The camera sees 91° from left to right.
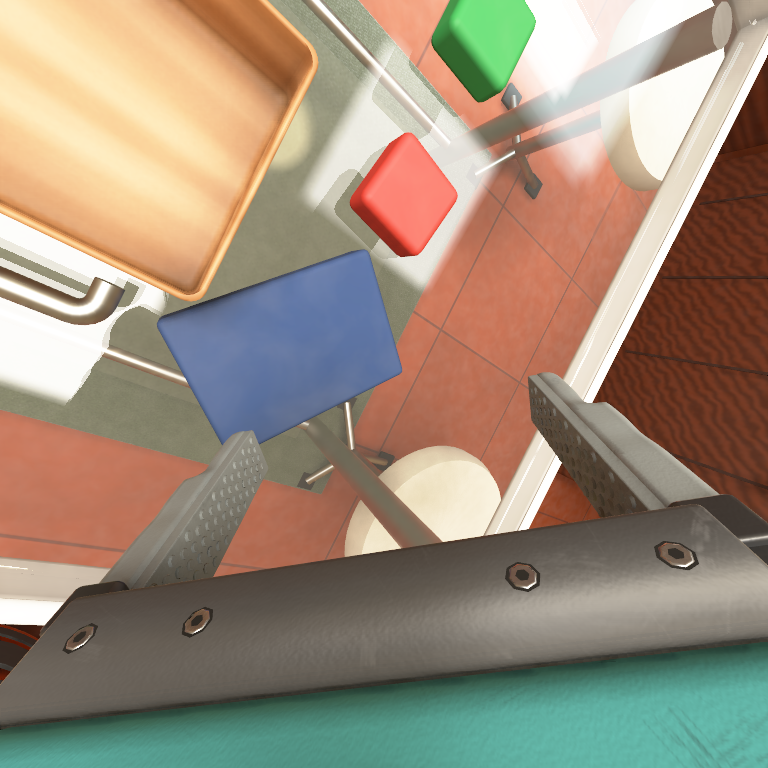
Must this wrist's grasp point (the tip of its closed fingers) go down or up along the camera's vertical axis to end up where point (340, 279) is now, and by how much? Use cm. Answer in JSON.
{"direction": "up", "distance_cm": 8.1}

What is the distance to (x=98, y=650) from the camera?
0.058m

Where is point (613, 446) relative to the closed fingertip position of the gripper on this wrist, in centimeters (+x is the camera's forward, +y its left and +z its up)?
(-5.9, -5.5, 0.1)

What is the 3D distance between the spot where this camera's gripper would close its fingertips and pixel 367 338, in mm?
110

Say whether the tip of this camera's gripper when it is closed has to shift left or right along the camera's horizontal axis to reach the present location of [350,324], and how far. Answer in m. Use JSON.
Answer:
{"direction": "left", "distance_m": 0.024}

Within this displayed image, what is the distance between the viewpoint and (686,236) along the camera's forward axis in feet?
5.331

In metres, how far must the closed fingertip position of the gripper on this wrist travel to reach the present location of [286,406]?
0.105

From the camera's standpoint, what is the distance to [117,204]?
0.617 ft

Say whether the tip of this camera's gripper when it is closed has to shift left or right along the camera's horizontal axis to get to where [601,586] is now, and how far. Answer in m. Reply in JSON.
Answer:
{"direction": "right", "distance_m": 0.026}

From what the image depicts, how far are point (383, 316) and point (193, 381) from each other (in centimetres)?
12.3

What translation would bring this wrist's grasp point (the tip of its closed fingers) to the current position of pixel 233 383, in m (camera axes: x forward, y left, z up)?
(0.065, 0.090, 0.017)

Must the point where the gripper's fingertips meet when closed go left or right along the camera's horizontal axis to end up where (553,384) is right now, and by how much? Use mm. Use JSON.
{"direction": "right", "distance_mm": 56}

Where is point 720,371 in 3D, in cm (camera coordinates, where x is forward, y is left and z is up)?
(134.4, -121.2, 4.5)

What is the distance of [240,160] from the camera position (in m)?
0.208

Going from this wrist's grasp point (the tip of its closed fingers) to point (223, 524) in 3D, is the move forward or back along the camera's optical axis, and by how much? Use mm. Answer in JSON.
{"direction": "back", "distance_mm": 31}

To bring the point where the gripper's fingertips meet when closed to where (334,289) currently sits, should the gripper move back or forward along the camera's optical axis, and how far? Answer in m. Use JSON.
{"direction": "forward", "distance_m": 0.080}

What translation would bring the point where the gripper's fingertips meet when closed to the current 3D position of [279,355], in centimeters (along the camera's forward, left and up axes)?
(7.4, 6.6, 3.4)

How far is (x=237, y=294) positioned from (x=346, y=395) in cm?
9.2

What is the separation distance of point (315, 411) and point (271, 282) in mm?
85

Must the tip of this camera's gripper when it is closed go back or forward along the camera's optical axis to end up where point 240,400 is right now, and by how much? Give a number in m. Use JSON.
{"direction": "forward", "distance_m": 0.069}
